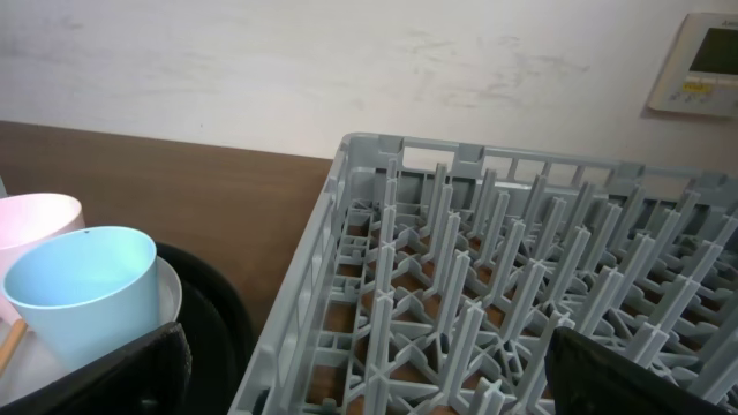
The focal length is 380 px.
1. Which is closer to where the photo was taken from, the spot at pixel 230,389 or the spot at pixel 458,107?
The spot at pixel 230,389.
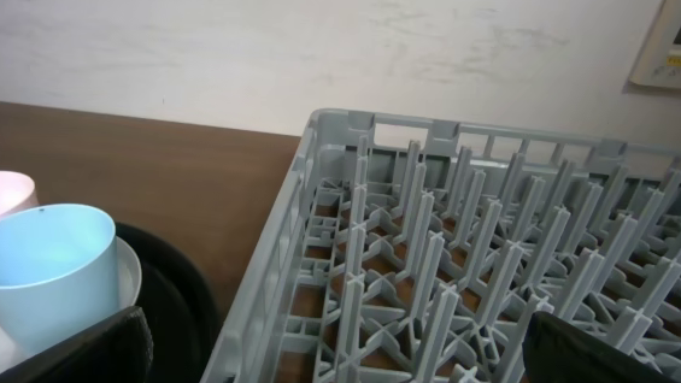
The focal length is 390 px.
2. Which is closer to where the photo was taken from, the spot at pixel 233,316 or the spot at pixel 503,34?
The spot at pixel 233,316.
